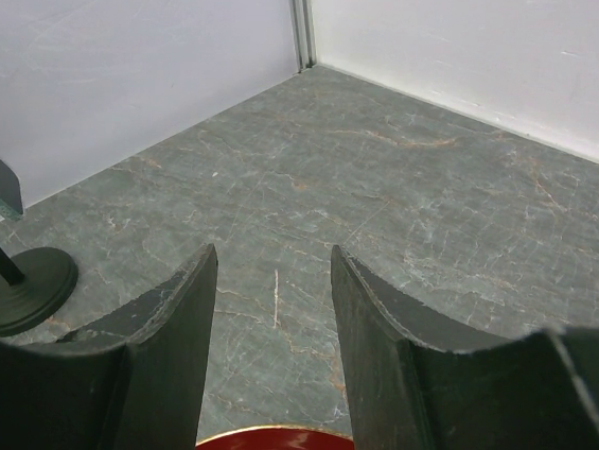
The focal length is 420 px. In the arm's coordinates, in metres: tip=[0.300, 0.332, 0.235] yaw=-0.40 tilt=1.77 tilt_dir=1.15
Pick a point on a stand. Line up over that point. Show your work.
Stand: at (29, 284)
Where the gripper would land: below the picture
Error right in the picture: about -0.296 m
Error up in the picture: about 0.187 m
Picture right, in the arm's axes = (cos(yaw), sin(yaw)) = (cos(-0.40), sin(-0.40)) = (0.921, -0.389)
Picture up, in the arm's axes = (-sin(yaw), cos(yaw)) = (0.389, 0.921)
Move = error right * picture right + error up * picture up = -0.296 * (0.921, -0.389) + 0.187 * (0.389, 0.921) = (-0.200, 0.287) m
Target = tip + move = (0.300, 0.332) + (-0.200, 0.287) = (0.100, 0.619) m
Length of the move = sqrt((-0.200)^2 + 0.287^2) = 0.350 m
Lined up before the move (within 0.02 m)? 0.350 >= 0.02, so no
